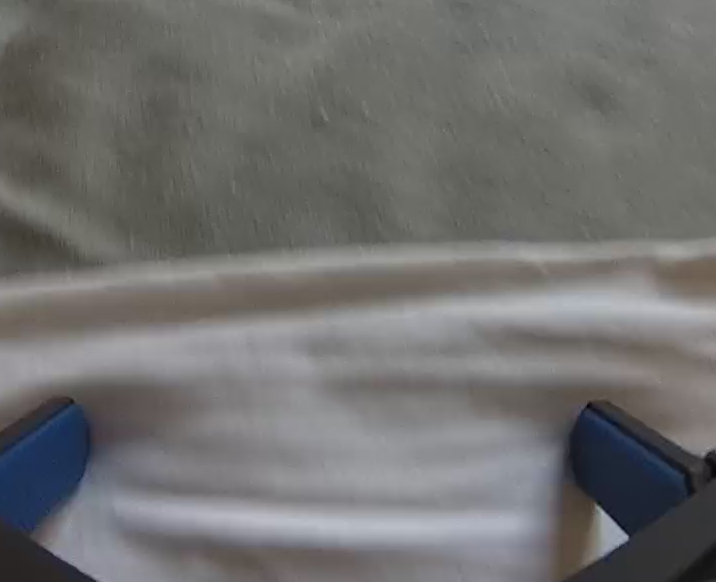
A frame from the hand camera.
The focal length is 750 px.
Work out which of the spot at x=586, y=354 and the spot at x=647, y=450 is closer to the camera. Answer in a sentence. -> Of the spot at x=586, y=354 and the spot at x=647, y=450, the shallower in depth is the spot at x=647, y=450.
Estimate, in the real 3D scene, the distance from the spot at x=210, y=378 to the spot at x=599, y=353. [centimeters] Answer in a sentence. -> The spot at x=210, y=378 and the spot at x=599, y=353 are 8.5 cm apart.
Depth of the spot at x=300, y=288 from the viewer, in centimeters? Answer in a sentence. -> The spot at x=300, y=288 sits 16.5 cm from the camera.
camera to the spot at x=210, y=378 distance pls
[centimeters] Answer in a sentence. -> The spot at x=210, y=378 is at a depth of 15.3 cm.
